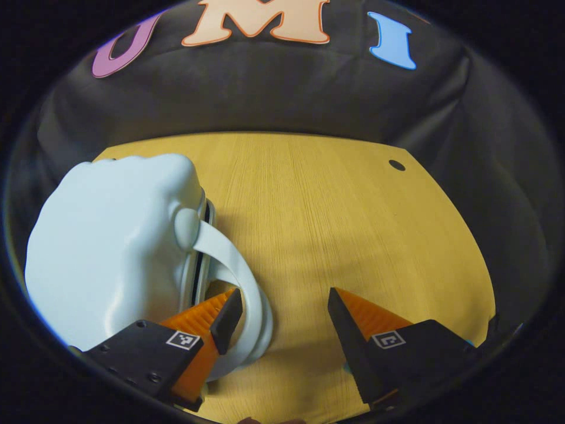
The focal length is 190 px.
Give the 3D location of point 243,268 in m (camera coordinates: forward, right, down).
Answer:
(0.146, -0.032, 0.053)

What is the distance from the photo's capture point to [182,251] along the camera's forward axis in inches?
5.43

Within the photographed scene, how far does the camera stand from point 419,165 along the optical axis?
1.585 feet

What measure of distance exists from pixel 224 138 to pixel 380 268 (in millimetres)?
481

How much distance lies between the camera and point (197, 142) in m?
0.431

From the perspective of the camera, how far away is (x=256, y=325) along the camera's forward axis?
129 mm

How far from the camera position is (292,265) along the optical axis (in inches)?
9.37

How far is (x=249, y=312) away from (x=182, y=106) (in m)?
0.525

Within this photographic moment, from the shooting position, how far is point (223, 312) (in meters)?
0.103

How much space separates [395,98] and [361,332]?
2.058ft

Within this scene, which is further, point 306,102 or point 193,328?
point 306,102

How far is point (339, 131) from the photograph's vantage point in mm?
492

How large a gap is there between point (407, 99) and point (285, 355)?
2.407ft

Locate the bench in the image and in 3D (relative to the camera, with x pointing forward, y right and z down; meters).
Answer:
(331, 224), at (0.291, 0.078, 0.022)

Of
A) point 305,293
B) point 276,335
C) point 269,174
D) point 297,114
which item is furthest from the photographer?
point 297,114

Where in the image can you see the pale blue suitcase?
(107,247)

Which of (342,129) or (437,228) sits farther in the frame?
(342,129)

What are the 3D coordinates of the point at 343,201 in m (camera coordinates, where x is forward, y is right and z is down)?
(0.328, 0.110, -0.021)

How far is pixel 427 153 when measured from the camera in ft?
1.815
